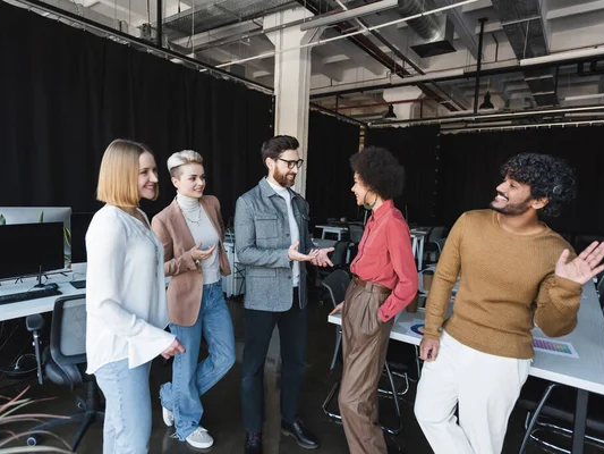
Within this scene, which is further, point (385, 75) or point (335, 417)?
point (385, 75)

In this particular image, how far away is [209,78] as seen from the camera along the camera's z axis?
567cm

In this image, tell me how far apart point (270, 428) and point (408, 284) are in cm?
137

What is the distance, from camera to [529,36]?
4.86 meters

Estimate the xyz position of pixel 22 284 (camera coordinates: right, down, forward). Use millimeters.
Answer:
(-1977, 404, 2703)

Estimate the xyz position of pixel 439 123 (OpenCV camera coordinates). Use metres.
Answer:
(3.34, -2.52, 9.26)

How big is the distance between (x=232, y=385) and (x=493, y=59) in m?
6.56

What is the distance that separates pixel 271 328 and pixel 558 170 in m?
1.45

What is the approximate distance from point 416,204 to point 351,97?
3.23 m

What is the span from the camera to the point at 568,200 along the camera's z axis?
1.44 meters

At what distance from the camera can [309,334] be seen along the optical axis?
13.3 ft

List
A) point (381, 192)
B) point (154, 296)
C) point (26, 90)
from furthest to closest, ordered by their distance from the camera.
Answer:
point (26, 90) > point (381, 192) > point (154, 296)

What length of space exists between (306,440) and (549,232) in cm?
168

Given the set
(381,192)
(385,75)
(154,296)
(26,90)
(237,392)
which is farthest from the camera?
(385,75)

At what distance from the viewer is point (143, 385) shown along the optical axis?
1428mm

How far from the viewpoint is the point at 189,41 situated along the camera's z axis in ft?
20.2

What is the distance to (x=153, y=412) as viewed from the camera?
2.48 m

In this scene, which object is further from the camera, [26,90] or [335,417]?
[26,90]

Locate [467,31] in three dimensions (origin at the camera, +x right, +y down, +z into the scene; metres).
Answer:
(2.37, -2.80, 5.45)

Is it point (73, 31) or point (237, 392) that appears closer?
point (237, 392)

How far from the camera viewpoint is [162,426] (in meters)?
2.33

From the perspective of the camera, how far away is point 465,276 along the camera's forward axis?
1.58 m

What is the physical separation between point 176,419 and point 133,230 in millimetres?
1301
